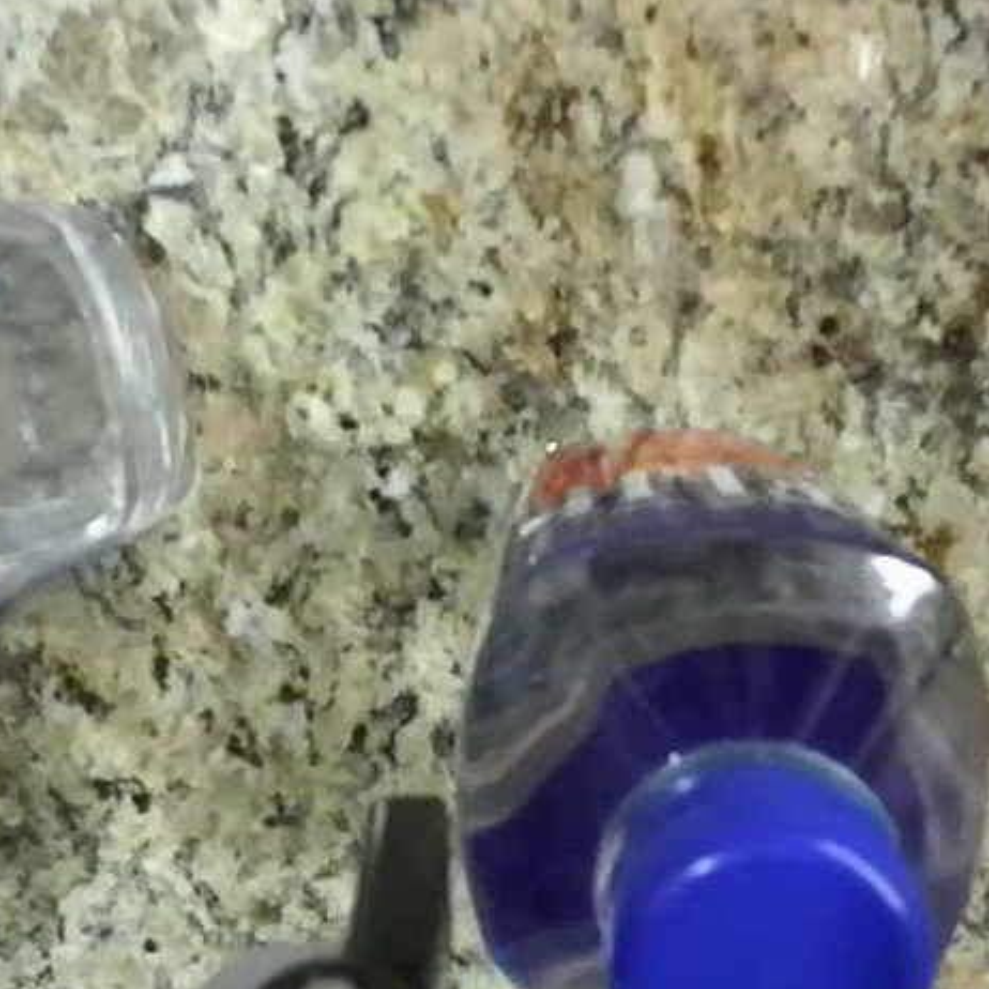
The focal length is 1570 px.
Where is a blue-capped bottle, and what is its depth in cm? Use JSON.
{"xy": [763, 955], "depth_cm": 14.0}
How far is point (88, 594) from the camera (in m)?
0.318
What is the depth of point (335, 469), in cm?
30.9
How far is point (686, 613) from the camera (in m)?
0.169
